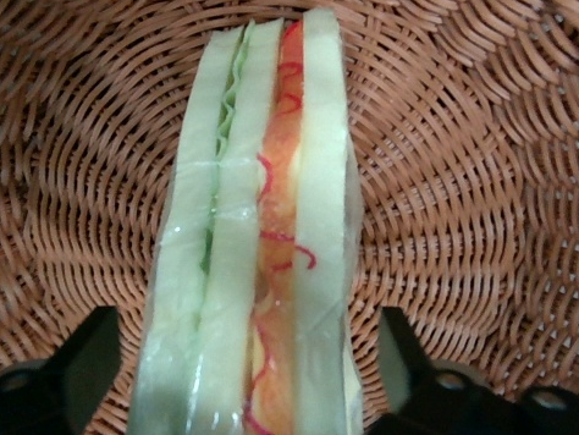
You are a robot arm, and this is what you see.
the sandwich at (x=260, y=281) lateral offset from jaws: 0.5cm right
